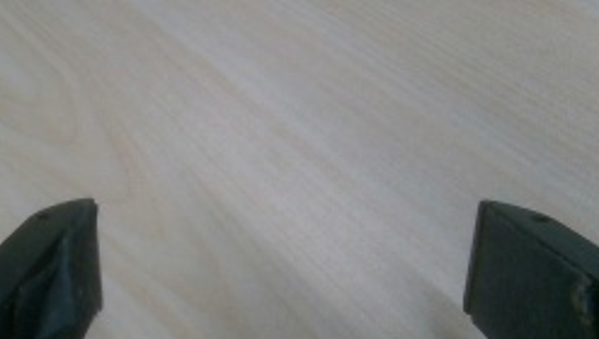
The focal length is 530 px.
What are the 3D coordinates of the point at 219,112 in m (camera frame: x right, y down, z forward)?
(-0.024, -0.017, 0.156)

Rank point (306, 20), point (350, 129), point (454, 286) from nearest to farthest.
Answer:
point (454, 286) → point (350, 129) → point (306, 20)

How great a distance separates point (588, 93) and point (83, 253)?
13.1 cm

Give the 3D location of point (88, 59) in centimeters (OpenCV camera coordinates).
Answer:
(-7.1, -3.7, 17.1)

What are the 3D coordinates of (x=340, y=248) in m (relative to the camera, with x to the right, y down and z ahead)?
(0.010, 0.020, 0.132)

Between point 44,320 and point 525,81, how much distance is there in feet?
0.438

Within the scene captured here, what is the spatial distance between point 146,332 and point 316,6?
4.40 inches

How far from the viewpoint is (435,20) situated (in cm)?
16.4

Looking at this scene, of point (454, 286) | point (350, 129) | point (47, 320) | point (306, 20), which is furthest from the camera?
point (306, 20)

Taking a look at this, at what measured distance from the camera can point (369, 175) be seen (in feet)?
0.464

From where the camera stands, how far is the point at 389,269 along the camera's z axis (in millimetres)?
129

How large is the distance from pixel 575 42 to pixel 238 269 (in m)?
0.111

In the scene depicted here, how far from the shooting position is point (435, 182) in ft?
0.455

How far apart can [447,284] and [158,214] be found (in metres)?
0.076

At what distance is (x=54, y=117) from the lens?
0.161m

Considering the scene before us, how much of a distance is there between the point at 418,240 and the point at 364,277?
0.016 metres

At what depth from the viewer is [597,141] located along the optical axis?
0.462ft

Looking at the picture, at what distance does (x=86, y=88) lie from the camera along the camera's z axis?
166 mm

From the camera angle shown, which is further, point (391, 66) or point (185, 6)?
point (185, 6)

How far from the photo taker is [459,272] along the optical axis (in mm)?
127

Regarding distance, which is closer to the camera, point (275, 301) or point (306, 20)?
point (275, 301)

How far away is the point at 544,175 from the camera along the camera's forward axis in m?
0.137

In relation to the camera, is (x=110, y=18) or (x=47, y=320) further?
(x=110, y=18)
